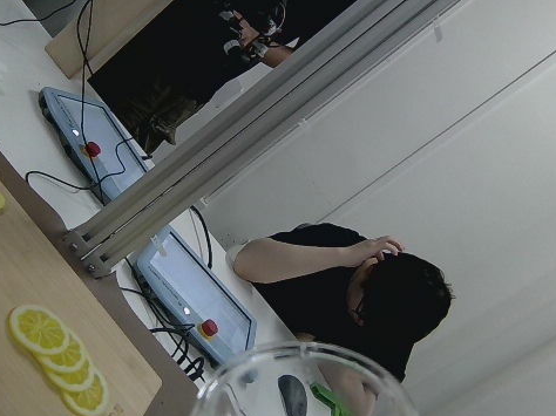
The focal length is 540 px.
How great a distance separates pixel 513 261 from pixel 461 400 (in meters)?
0.675

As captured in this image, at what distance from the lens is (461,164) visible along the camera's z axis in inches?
97.94

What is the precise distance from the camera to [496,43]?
2.346 m

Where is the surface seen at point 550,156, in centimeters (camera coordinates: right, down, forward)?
(120.0, -22.9, 245.0)

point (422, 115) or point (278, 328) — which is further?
point (422, 115)

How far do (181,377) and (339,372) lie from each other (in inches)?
19.10

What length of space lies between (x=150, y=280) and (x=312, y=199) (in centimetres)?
171.9

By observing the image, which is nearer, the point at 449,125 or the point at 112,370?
the point at 112,370

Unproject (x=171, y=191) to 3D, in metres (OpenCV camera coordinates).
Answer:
(-0.121, -0.019, 0.614)

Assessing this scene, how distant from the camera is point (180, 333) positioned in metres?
0.916

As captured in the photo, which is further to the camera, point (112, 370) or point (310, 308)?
point (310, 308)

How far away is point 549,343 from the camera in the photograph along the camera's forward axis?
232.7 cm

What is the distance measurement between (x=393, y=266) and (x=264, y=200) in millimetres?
1367

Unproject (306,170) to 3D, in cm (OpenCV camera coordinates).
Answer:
(13.4, -17.7, 256.0)

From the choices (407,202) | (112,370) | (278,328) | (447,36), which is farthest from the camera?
(407,202)

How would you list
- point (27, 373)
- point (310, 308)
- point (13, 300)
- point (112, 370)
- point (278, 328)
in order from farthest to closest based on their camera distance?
point (310, 308)
point (278, 328)
point (112, 370)
point (13, 300)
point (27, 373)

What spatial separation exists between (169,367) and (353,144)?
1963 millimetres

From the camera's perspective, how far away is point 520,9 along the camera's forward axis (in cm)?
230.8

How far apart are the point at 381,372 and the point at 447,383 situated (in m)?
2.396

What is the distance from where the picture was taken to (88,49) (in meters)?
1.213

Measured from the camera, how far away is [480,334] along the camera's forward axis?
2.594 metres

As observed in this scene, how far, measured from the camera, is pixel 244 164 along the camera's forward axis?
603 millimetres

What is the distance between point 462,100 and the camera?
95.11 inches
